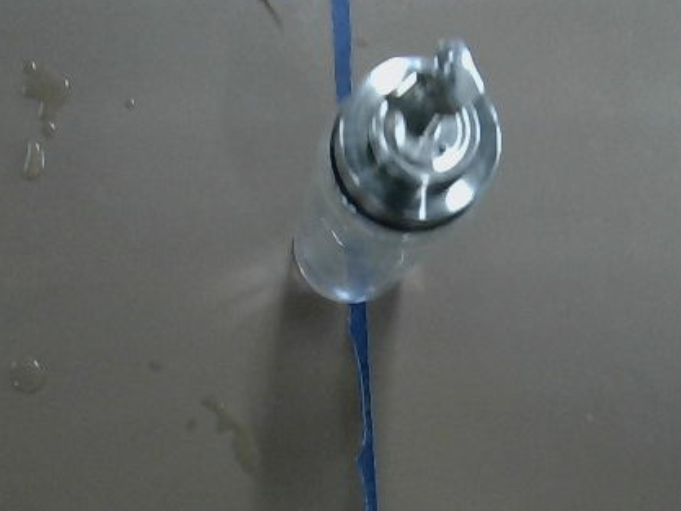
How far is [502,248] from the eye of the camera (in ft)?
1.332

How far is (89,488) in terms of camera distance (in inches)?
14.16

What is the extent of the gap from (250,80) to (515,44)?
0.149m

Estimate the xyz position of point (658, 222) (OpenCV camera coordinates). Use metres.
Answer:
(0.177, -0.018, 0.420)

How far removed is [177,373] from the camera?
37.4cm

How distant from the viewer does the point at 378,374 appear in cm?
38.7

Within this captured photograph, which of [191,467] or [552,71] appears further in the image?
[552,71]

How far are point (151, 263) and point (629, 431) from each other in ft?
0.871

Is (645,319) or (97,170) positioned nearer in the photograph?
(97,170)

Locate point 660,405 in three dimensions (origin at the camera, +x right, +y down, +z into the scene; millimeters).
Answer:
(172, 81, 404)

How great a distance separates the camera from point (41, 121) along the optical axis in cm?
38.5

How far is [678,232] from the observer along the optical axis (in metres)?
0.421

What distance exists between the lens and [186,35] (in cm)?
40.2

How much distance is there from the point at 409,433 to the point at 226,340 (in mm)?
105

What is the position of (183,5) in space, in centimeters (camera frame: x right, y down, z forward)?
(-8.3, -13.2, 40.4)

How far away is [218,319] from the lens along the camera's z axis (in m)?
0.381

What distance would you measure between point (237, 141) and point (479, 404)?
0.611ft

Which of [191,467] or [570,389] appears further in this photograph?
[570,389]

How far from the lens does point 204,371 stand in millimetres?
376

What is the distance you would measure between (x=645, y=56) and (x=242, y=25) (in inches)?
9.00

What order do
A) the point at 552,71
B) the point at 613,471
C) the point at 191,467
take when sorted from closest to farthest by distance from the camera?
the point at 191,467 < the point at 613,471 < the point at 552,71

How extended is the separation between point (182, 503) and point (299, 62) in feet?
0.770

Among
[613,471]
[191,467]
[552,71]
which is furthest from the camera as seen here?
[552,71]
